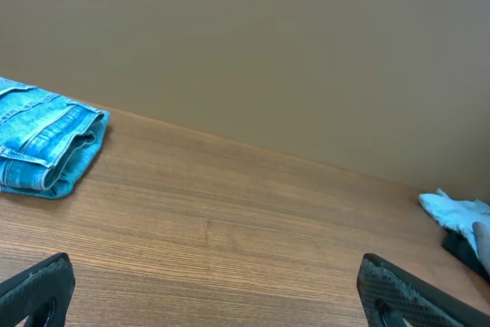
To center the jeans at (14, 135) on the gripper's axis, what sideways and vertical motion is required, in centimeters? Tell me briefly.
You'd move 22.6 cm to the left and 4.2 cm down.

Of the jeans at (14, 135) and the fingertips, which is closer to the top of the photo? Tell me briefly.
The jeans at (14, 135) is closer to the top edge than the fingertips.

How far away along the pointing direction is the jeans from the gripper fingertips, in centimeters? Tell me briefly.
Looks like 23.3 cm.

